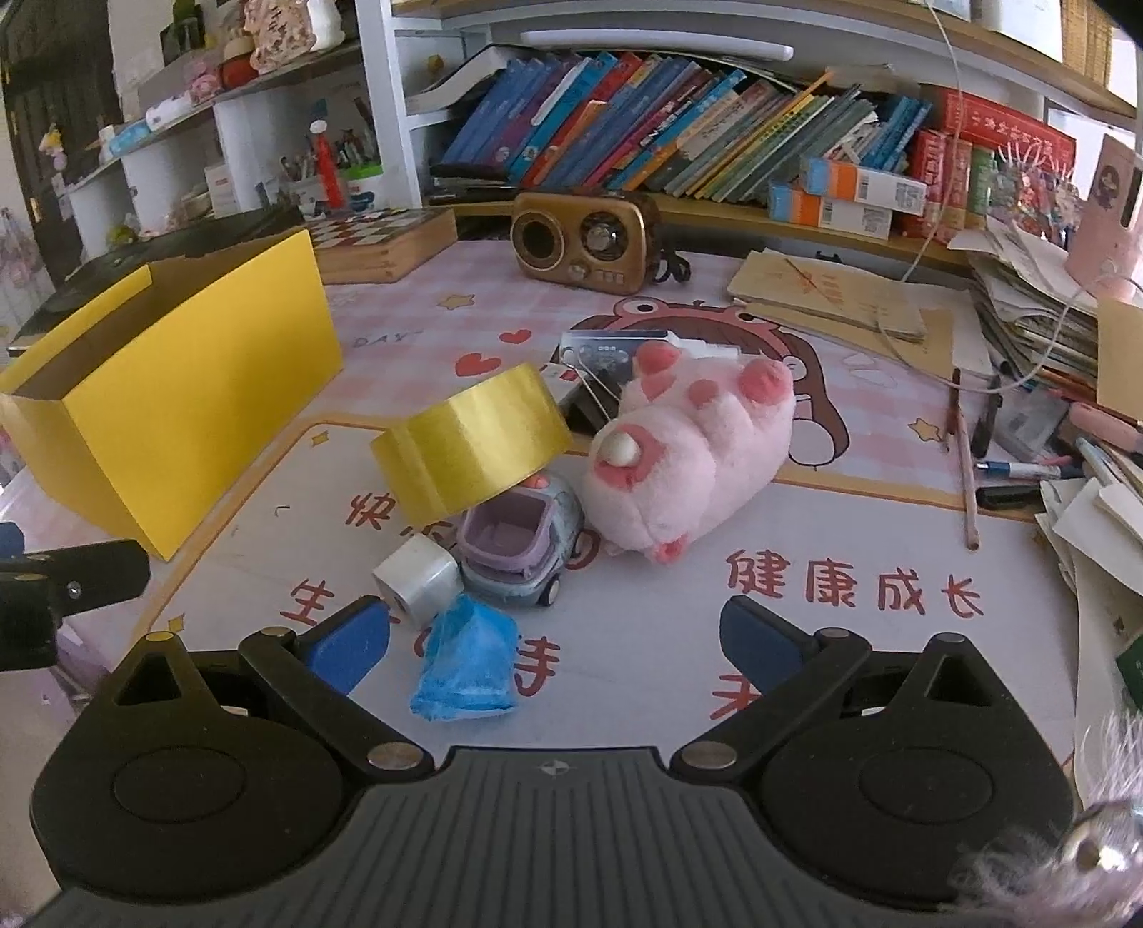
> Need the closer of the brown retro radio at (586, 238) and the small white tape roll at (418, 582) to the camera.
The small white tape roll
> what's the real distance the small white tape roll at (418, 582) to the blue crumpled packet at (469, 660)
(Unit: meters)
About 0.045 meters
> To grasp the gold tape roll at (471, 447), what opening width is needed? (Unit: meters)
About 0.042 meters
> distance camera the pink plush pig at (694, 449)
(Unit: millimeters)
About 201 millimeters
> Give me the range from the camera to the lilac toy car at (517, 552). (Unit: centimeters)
About 21.5 centimeters
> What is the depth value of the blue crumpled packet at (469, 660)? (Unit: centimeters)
About 17.5 centimeters
